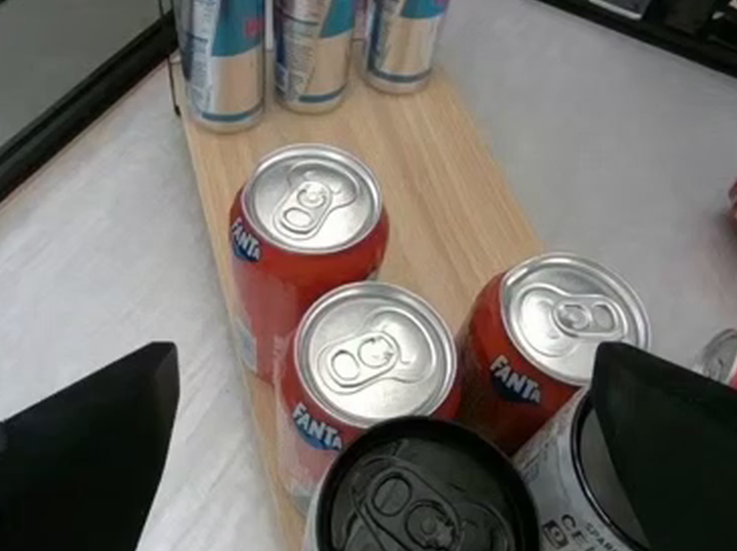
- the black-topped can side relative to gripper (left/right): Right.
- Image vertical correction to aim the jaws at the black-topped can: Down.
